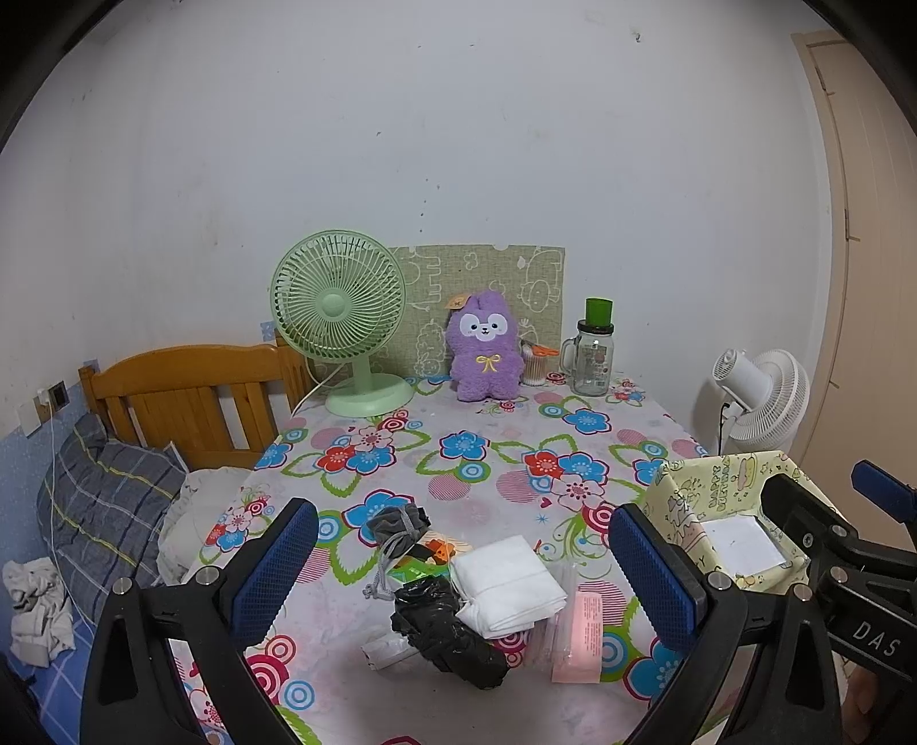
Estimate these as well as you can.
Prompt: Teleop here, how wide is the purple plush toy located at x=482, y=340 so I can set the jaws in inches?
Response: 5.1

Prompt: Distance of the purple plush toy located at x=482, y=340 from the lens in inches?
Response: 25.9

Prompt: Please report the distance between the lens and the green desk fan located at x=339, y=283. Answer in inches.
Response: 18.9

